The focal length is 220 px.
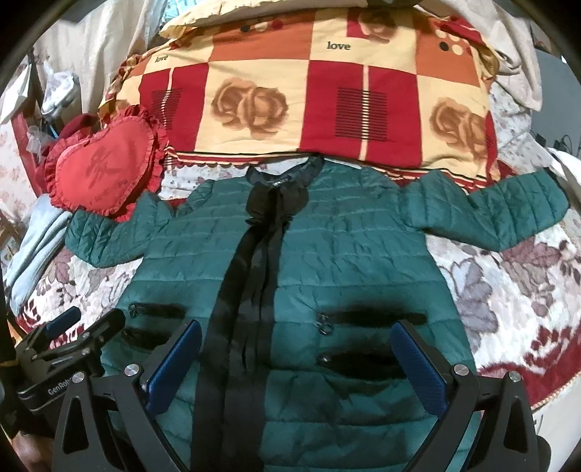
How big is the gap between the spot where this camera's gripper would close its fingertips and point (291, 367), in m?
0.083

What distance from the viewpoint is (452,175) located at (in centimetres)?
39.3

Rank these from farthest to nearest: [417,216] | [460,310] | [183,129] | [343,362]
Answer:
[183,129], [417,216], [460,310], [343,362]

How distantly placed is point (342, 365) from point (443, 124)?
0.547 metres

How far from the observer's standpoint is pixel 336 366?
0.590 ft

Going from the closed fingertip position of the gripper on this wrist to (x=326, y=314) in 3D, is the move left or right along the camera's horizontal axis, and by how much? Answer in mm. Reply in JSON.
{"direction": "right", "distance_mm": 33}

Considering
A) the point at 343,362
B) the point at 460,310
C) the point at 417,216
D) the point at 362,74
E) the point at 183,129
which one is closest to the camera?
the point at 343,362

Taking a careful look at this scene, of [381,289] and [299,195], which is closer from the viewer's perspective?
[381,289]

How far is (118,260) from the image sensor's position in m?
0.384

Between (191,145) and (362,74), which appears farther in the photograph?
(191,145)

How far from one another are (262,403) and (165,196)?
1.971ft

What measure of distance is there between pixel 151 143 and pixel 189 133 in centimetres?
13.3

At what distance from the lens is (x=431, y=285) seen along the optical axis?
0.702 ft

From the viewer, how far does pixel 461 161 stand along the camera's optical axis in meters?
0.380

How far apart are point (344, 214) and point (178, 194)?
1.518ft

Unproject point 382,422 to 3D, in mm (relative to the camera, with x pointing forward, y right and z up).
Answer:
(139, 75, -137)

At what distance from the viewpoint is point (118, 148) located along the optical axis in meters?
0.440

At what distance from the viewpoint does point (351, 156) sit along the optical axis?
1.437 ft

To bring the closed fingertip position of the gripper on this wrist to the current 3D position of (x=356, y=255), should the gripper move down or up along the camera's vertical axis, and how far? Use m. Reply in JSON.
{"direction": "up", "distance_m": 0.040}

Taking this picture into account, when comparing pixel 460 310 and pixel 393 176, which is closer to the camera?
pixel 460 310

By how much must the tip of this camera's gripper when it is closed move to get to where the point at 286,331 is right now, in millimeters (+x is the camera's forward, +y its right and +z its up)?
(79, -7, -35)

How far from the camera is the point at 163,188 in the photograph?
548 millimetres

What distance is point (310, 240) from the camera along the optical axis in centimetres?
29.3

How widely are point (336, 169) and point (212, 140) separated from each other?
31.4 centimetres

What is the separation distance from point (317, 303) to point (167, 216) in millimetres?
346

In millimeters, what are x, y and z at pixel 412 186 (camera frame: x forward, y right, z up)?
(326, 202, 120)

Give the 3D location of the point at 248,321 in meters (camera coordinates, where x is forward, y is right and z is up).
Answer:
(0.222, -0.045, -0.066)
